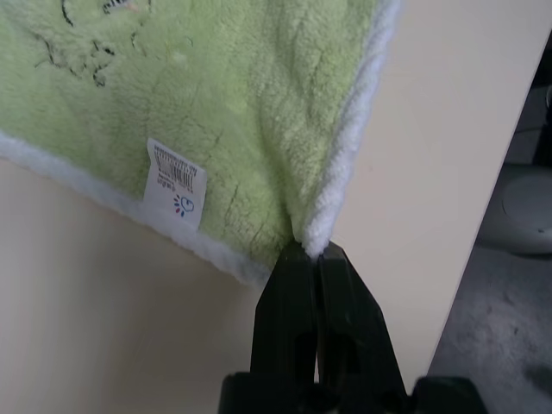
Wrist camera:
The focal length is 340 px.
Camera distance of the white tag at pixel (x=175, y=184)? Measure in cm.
13.3 centimetres.
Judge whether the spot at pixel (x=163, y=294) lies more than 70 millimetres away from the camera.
Yes.
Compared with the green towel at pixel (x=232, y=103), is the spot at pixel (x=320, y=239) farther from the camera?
No.
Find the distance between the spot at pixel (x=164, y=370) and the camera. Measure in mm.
165 millimetres.
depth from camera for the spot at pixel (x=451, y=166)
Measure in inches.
7.6 inches.
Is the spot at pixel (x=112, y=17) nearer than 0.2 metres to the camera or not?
Yes.
